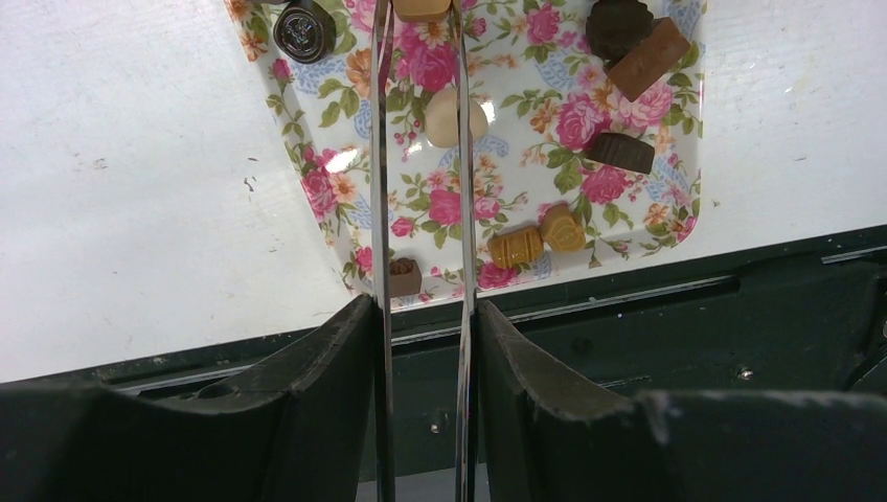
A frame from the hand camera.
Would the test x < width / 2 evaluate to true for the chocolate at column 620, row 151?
no
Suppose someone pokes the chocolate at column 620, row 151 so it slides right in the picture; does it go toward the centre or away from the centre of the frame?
away from the centre
